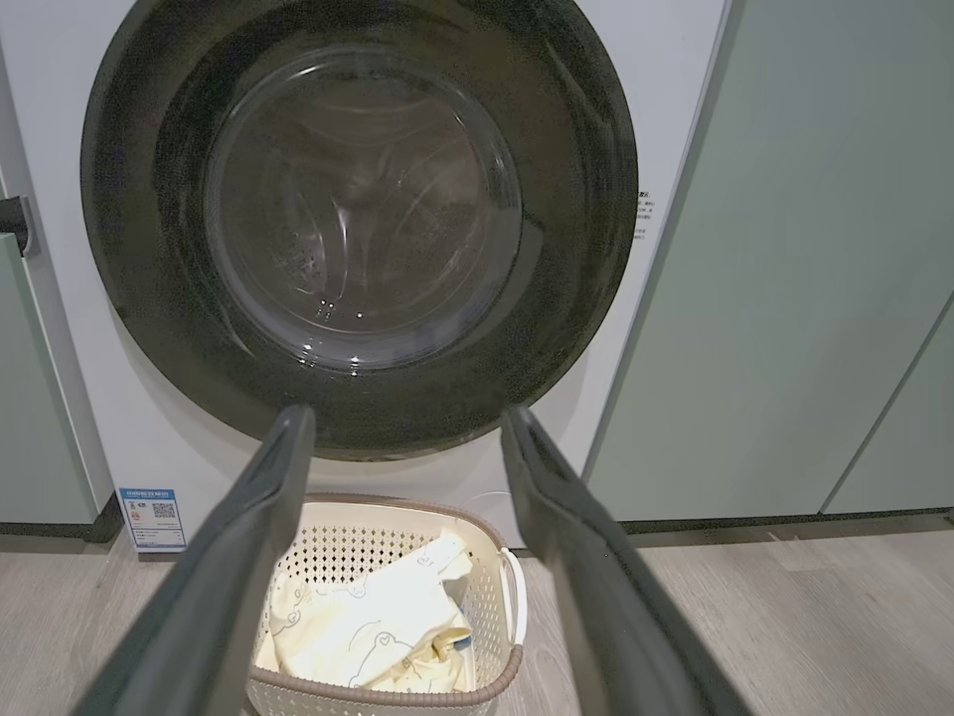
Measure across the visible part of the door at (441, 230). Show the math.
True size ≈ 45.4 cm
Edges: (88, 230), (632, 230)
Size in the image = 632 - 88 = 544 px
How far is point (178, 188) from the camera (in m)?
0.415
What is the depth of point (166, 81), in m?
0.363
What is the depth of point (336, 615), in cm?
48.2
